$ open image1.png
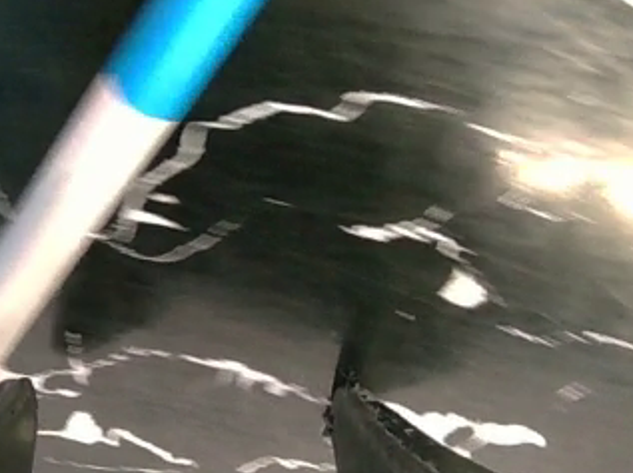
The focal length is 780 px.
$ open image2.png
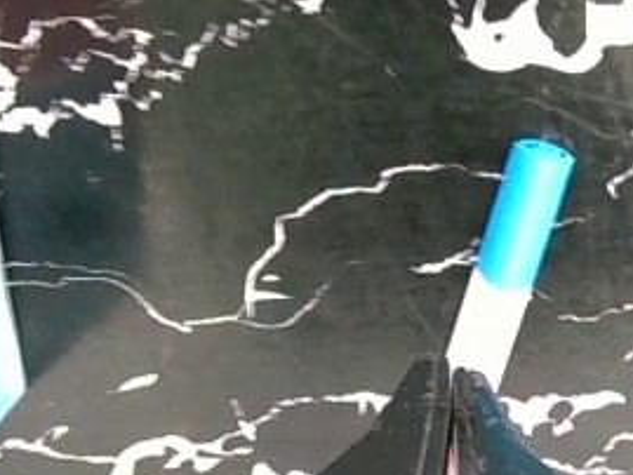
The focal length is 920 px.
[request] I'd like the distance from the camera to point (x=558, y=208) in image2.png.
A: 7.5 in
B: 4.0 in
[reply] A: 7.5 in
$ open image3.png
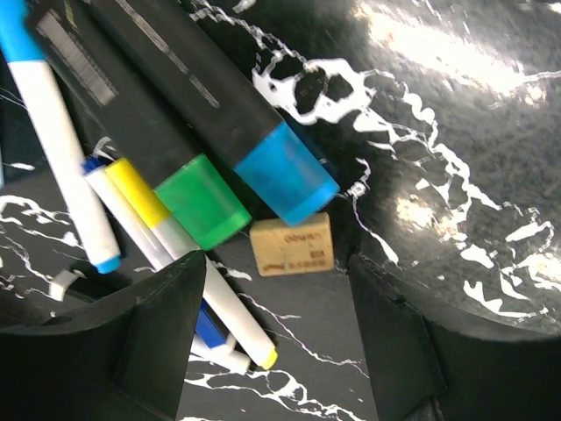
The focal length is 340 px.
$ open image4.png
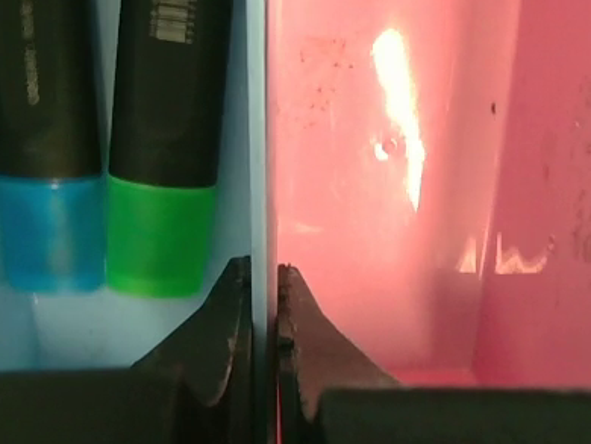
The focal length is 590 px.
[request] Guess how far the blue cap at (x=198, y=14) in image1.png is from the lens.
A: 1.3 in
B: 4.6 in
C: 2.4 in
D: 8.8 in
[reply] B: 4.6 in
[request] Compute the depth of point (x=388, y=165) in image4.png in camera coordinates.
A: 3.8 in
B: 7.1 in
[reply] B: 7.1 in
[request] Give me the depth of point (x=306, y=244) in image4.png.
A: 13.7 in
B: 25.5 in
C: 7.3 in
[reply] C: 7.3 in
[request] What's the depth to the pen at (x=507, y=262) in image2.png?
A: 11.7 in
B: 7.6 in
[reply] B: 7.6 in
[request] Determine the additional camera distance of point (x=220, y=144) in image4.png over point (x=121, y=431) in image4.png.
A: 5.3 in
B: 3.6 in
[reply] A: 5.3 in
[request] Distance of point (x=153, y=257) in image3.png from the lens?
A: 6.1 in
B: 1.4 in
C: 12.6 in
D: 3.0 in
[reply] A: 6.1 in
